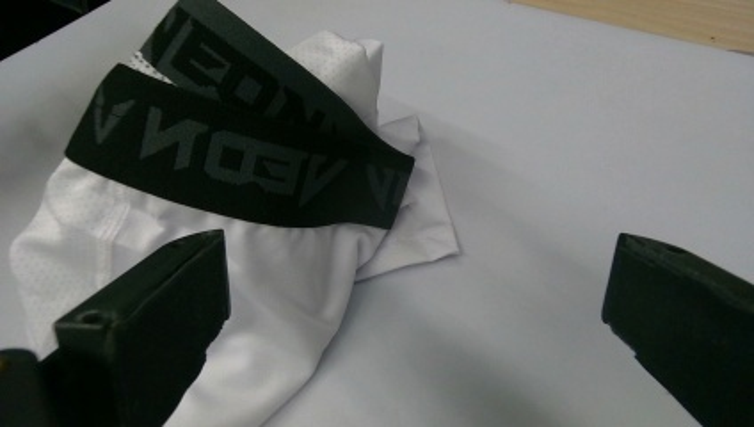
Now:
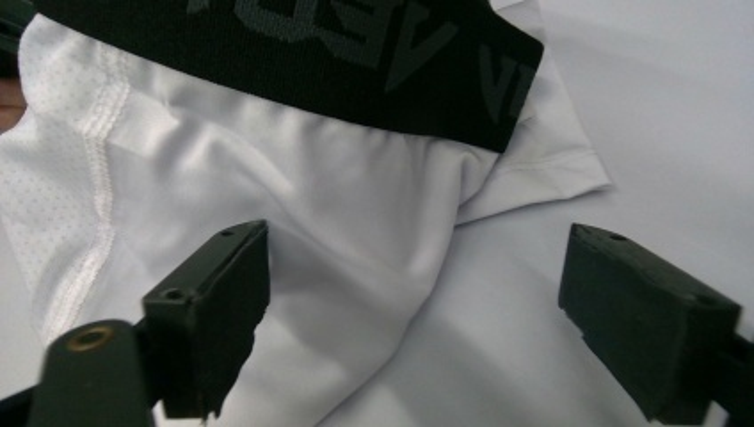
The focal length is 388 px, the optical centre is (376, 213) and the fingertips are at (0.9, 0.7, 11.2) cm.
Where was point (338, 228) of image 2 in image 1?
[270, 292]
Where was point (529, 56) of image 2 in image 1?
[404, 165]
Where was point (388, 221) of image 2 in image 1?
[305, 285]
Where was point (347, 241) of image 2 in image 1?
[276, 300]
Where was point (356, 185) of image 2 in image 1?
[282, 264]
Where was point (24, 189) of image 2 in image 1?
[39, 270]
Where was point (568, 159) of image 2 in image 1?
[434, 232]
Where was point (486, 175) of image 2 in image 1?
[377, 245]
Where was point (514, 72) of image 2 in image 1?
[394, 176]
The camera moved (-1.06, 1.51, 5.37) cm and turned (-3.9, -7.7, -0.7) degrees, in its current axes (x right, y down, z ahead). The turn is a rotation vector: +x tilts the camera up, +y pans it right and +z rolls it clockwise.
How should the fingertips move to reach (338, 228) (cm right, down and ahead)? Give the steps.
Match in image 1: (270, 292)
Lens distortion: small
With the camera's turn undone = (270, 292) rotated by (3.9, 7.7, 0.7) degrees = (324, 262)
Shift in y = 262 - 228 = 34 px
Pixels from centre = 262 - 213 = 49 px
Depth = (focal length * move down - pixels from centre * move ahead) / shift = (388 * 1.51 - 49 * 5.37) / 34 = (585.88 - 263.13) / 34 = 322.75 / 34 = 9.5 cm
Right of the camera = (x - centre x) * depth / focal length = (338 - 376) * 9.5 / 388 = -0.9 cm
Down from the camera = (y - centre y) * depth / focal length = (228 - 213) * 9.5 / 388 = 0.4 cm
Offset = (right, down, depth) - fingertips = (-0.9, 0.4, 9.5) - (0.9, 0.7, 11.2) = (-1.8, -0.3, -1.7) cm
Between the fingers? yes
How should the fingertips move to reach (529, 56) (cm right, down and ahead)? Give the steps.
Match in image 1: (404, 165)
Lens distortion: small
With the camera's turn undone = (404, 165) rotated by (3.9, 7.7, 0.7) degrees = (459, 137)
Shift in y = 137 - 56 = 81 px
Pixels from centre = 137 - 213 = -76 px
Depth = (focal length * move down - pixels from centre * move ahead) / shift = (388 * 1.51 - (-76) * 5.37) / 81 = (585.88 - (-408.12)) / 81 = 994 / 81 = 12.3 cm
Right of the camera = (x - centre x) * depth / focal length = (529 - 376) * 12.3 / 388 = 4.9 cm
Down from the camera = (y - centre y) * depth / focal length = (56 - 213) * 12.3 / 388 = -5.0 cm
Offset = (right, down, depth) - fingertips = (4.9, -5.0, 12.3) - (0.9, 0.7, 11.2) = (4.0, -5.7, 1.1) cm
Between the fingers? no
